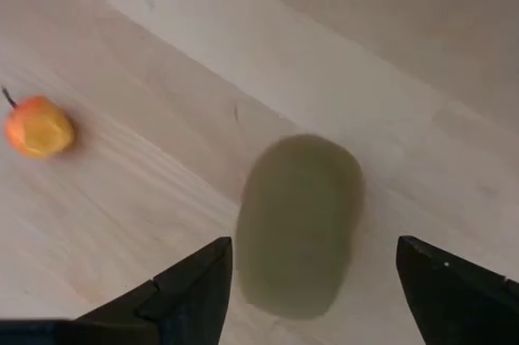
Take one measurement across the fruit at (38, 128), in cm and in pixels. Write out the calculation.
Real size ≈ 3.1 cm
Endpoints: (37, 96), (40, 157)
Apparent size = √((40 - 37)² + (157 - 96)²) = 61 px
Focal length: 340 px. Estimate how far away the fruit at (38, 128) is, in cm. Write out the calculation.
Distance from the camera = focal length · real size / apparent size = 340 · 3.1 / 61 = 17.3 cm
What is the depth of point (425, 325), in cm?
9.0
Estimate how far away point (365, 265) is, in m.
0.159
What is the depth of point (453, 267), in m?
0.081
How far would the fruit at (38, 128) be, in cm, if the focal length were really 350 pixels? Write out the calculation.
Distance from the camera = focal length · real size / apparent size = 350 · 3.1 / 61 = 17.8 cm
